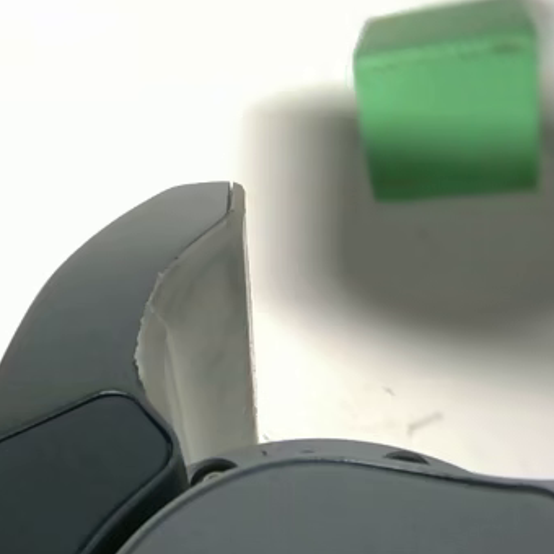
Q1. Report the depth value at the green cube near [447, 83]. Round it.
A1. 6 in

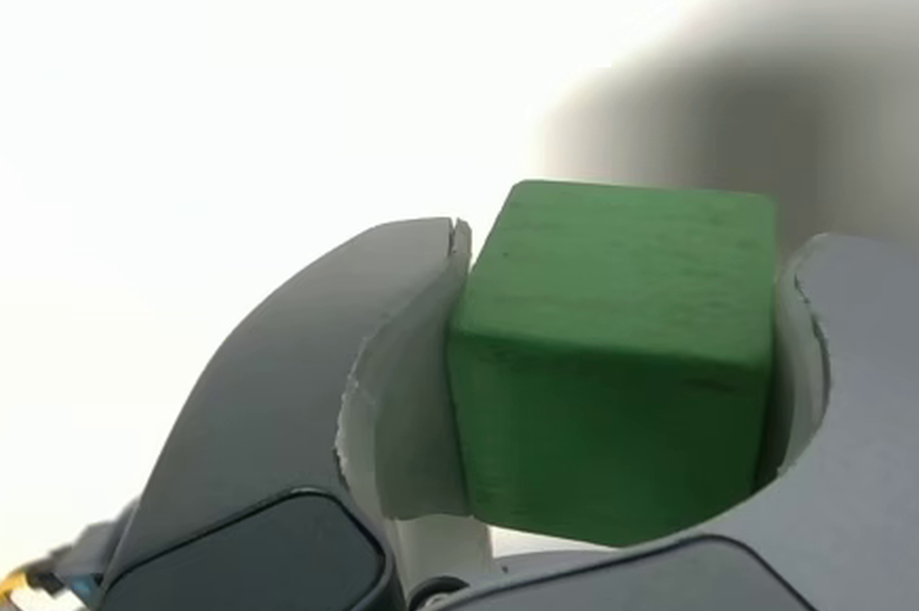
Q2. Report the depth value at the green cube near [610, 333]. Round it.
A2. 4 in

